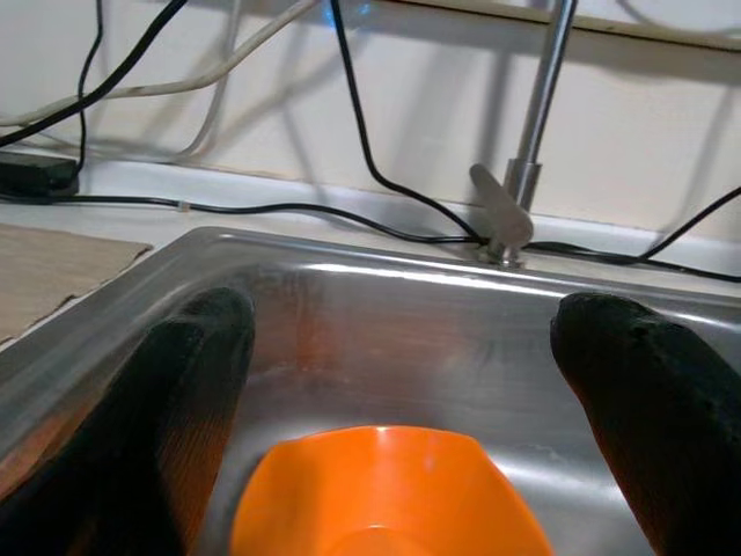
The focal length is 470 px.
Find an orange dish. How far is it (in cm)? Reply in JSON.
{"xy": [364, 491], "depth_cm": 33.4}
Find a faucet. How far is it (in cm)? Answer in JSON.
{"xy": [507, 202], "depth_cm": 35.8}
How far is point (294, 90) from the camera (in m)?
0.43
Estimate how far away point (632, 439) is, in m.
0.07
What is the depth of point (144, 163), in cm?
45.7
